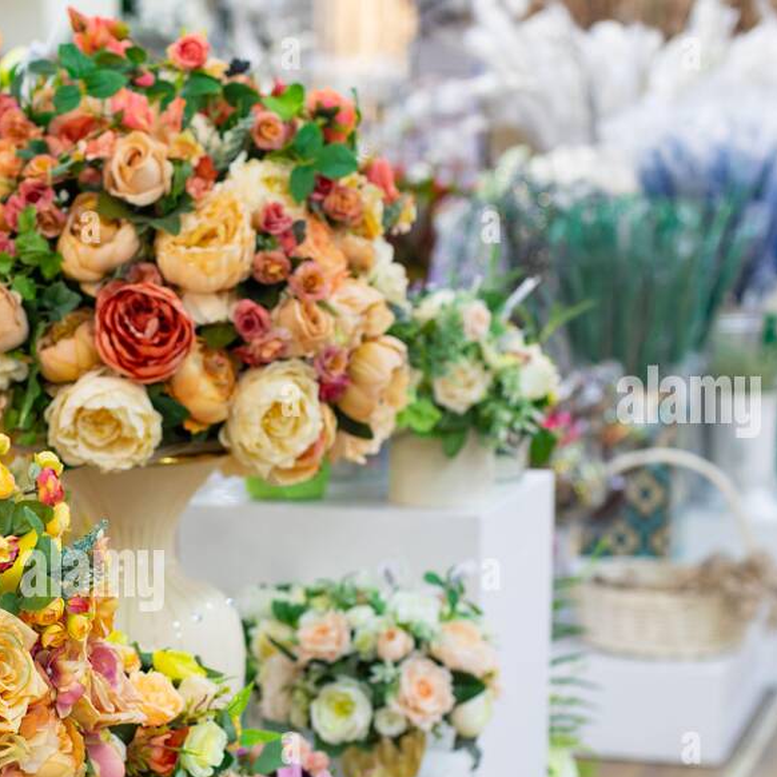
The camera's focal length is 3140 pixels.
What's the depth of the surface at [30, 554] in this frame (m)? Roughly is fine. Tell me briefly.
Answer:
Close to 2.2m.
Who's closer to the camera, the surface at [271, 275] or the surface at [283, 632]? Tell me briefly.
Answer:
The surface at [271, 275] sits closer.
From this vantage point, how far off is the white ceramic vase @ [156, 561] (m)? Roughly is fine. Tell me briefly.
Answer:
Estimated at 2.9m.
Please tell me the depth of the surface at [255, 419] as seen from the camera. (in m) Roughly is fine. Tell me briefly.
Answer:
Around 2.7m.
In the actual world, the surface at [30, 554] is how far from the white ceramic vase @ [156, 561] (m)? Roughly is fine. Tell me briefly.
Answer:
Looks like 0.6m.
